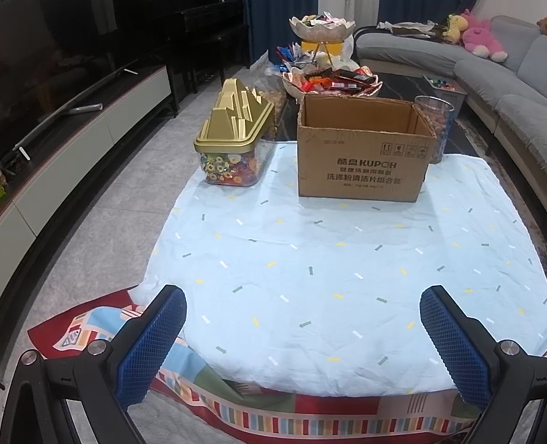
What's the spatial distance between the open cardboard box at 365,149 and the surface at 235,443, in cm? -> 44.7
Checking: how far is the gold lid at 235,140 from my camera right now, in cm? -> 50.6
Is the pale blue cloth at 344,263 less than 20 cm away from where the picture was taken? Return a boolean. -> False
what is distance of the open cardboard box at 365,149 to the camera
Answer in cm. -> 43.7
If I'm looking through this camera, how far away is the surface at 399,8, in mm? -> 1948
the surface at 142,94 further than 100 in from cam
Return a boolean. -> False
